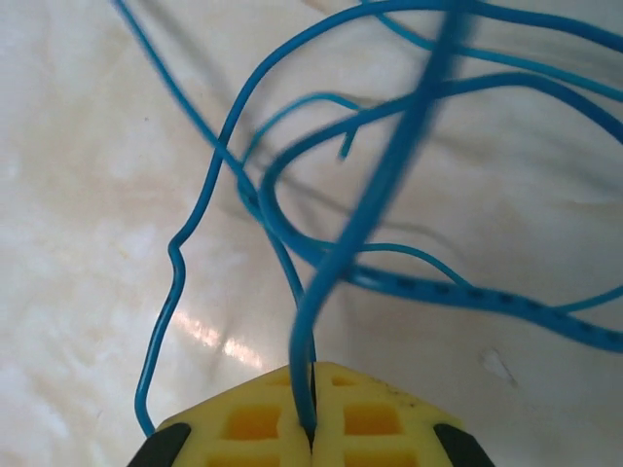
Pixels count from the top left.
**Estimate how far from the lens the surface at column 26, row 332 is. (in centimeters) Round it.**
~13 centimeters.

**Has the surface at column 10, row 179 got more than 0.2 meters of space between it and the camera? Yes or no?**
No.

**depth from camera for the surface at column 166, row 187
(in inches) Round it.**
~5 inches.

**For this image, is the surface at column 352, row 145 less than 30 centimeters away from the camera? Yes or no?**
Yes.

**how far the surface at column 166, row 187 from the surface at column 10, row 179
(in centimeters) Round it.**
~6 centimeters.

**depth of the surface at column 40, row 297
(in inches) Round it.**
~5 inches.

